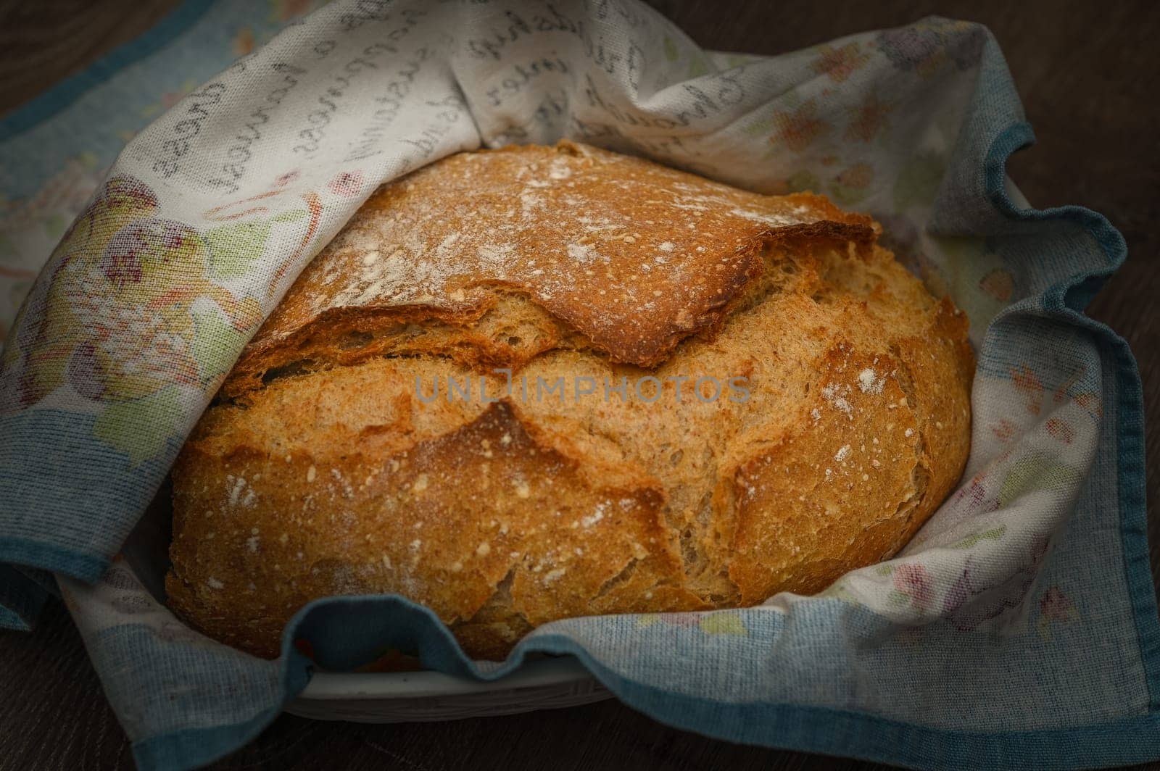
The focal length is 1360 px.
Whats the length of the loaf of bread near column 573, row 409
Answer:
It's 255 mm long.
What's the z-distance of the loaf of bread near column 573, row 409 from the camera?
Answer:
Roughly 426 mm from the viewpoint.
